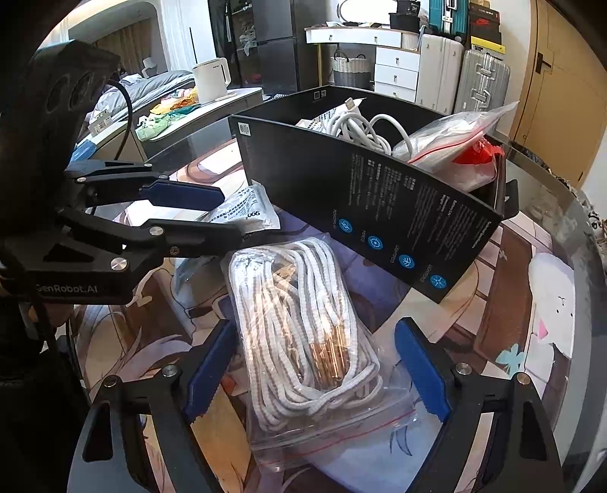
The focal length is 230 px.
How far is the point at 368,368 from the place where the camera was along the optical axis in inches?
3.25

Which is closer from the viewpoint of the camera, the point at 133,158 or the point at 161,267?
the point at 161,267

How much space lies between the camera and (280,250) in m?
0.113

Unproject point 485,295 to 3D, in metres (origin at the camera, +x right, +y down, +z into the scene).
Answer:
(0.111, 0.021, 0.121)

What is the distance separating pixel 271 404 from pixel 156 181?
5.44 inches

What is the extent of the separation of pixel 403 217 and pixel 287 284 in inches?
2.49

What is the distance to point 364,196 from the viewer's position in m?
0.112

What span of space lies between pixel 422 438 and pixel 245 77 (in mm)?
3004

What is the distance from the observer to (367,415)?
8.9cm

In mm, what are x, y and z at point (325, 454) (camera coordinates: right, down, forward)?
(4, 87, 79)

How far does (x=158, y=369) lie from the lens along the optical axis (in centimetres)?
10.0

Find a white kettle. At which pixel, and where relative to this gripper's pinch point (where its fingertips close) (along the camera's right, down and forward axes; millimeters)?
(211, 80), offset (-470, -859, 593)

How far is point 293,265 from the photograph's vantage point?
0.107 metres

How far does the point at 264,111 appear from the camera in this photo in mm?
144

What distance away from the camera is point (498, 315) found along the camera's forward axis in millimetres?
112

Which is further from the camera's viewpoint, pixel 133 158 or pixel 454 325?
pixel 133 158

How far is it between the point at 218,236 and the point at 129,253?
0.045m

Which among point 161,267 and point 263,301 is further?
point 161,267
